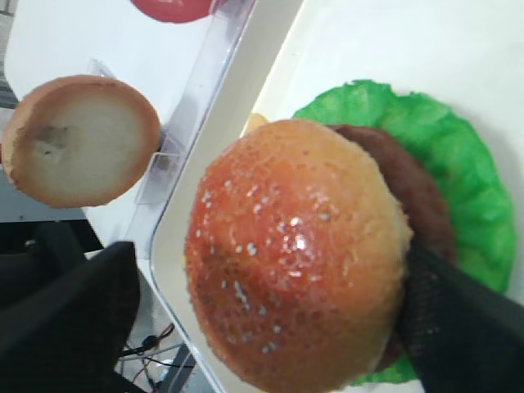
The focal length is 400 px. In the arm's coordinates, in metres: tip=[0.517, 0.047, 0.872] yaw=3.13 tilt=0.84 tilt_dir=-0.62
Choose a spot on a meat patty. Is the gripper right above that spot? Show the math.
Meat patty: at (408, 180)
Where the gripper would land: (262, 265)
Offset right in the image ≈ 0.031 m
Offset up in the image ≈ 0.027 m
Image right, in the arm's axes = (cos(yaw), sin(yaw)) = (cos(3.13), sin(3.13)) = (-1.000, 0.012)
Image up, in the arm's axes = (-sin(yaw), cos(yaw)) = (-0.012, -1.000)
Move = offset right · image right + offset up · image up = 0.031 · (-1.000, 0.012) + 0.027 · (-0.012, -1.000) = (-0.031, -0.027) m
New position = tip + move = (0.517, 0.047) + (-0.031, -0.027) = (0.486, 0.020) m
Length of the move = √((-0.031)² + (-0.027)²) = 0.041 m
Lined up (within 0.02 m)? 0.041 ≥ 0.02, so no
